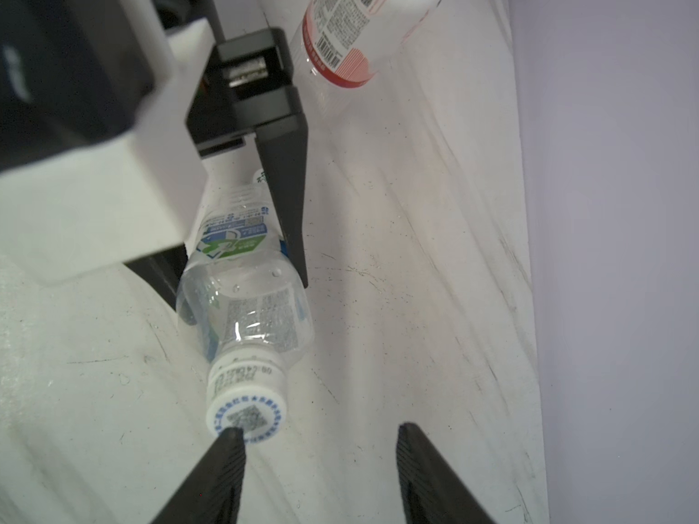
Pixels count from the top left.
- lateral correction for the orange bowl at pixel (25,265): not found
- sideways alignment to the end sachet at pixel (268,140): not in this picture
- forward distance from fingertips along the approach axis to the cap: 15 mm
